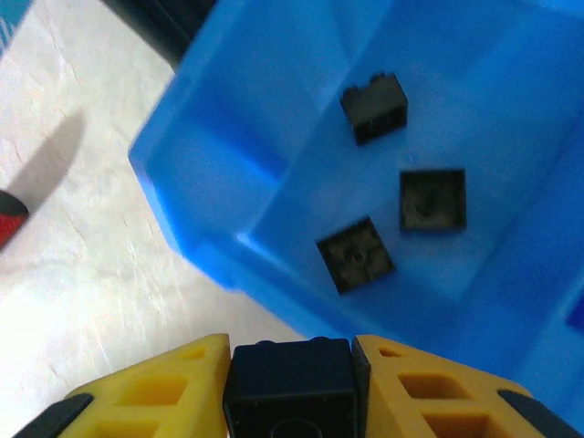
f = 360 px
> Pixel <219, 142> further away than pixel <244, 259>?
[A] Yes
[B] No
[B]
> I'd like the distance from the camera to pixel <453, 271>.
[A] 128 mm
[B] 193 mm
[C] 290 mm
[B]
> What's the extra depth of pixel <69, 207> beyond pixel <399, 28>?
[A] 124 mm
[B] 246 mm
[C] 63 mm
[C]
